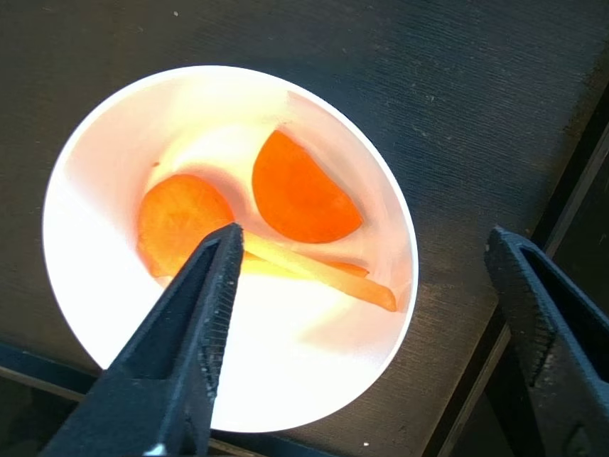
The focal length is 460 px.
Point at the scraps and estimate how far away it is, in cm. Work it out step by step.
Position in the image: (301, 197)
Endpoints: (257, 155), (335, 239)
Size in the image = sqrt((335 - 257)^2 + (239 - 155)^2) = 115 px
True size ≈ 4.4 cm
Distance = focal length * true size / size in the image = 460 * 4.4 / 115 = 17.6 cm
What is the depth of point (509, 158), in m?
0.17
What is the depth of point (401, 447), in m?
0.22
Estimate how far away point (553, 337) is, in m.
0.08
